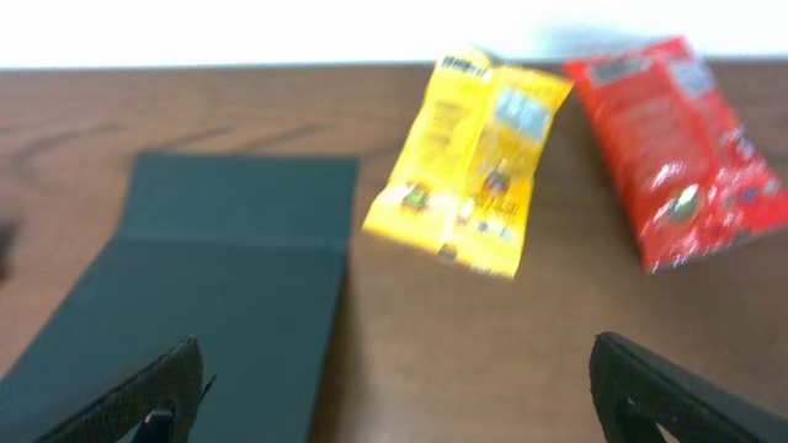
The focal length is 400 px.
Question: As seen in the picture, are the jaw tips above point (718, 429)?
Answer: Yes.

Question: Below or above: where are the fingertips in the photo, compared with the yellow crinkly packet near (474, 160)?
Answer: The fingertips appear below the yellow crinkly packet near (474, 160) in the photo.

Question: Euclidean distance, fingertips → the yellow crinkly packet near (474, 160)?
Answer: My estimate: 8.5 in.

